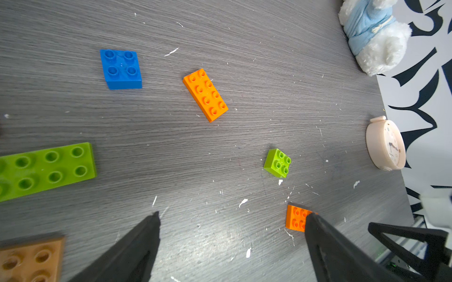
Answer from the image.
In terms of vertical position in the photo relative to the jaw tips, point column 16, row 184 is further up.
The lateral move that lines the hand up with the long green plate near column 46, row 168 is 15.0 centimeters left.
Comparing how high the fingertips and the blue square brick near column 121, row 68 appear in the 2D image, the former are lower.
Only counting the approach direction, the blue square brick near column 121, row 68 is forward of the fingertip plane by 11.0 centimeters.
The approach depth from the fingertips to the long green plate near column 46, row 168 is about 4.1 centimeters.
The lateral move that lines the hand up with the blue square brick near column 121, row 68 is 11.1 centimeters left.
